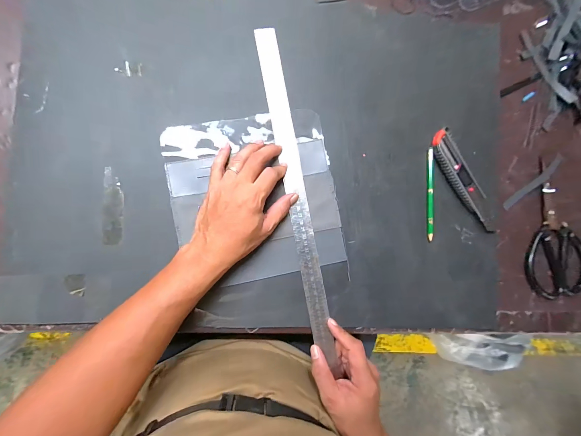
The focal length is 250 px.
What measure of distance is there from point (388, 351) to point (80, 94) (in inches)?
53.65

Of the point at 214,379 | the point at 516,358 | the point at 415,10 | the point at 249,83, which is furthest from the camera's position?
the point at 516,358

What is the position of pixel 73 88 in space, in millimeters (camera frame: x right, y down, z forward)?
(-280, -167, 329)

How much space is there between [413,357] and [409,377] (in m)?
0.091

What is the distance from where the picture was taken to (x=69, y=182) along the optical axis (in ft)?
1.048

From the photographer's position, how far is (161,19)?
344 mm

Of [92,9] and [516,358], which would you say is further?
[516,358]

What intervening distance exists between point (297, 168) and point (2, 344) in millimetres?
1189

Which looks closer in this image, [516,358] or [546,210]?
[546,210]

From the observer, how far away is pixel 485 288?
38.8cm

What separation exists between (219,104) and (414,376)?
140.2 centimetres

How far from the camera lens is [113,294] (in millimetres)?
327

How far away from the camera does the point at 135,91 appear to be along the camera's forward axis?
1.119ft

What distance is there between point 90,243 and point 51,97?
192 millimetres

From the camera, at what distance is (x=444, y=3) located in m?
0.403

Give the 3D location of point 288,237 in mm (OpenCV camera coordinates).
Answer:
(-3, 28, 353)

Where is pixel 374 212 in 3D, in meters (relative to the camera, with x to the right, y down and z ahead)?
(0.122, -0.007, 0.370)

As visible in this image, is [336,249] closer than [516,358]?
Yes

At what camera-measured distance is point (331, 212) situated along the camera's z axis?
1.180 feet

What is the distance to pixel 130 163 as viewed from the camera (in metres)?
0.334

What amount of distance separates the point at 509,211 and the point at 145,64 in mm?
574

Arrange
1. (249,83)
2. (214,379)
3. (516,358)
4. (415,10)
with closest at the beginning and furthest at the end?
(214,379)
(249,83)
(415,10)
(516,358)

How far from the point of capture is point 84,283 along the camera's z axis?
32.1cm
